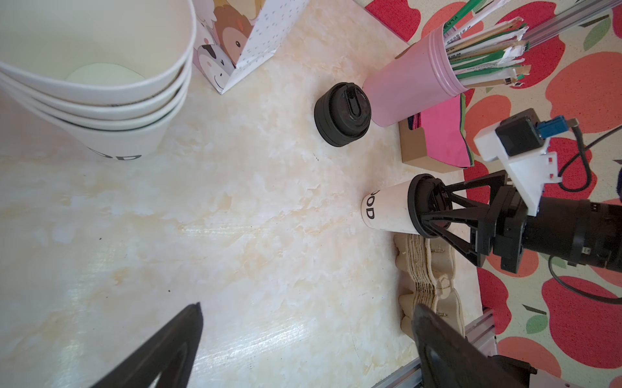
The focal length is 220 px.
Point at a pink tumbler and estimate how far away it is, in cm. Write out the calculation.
Location: (415, 82)
Edge pixels: (399, 57), (423, 110)
Size in the image = sqrt((423 - 399)**2 + (110 - 57)**2) = 58 px
Actual size ~ 9.7 cm
Depth = focal length * actual size / size in the image = 220 * 9.7 / 58 = 36.8 cm
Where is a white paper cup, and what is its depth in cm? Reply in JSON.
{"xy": [91, 51], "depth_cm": 15.7}
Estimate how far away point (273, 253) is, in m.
0.287
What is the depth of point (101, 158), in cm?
20.4
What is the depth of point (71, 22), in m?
0.134
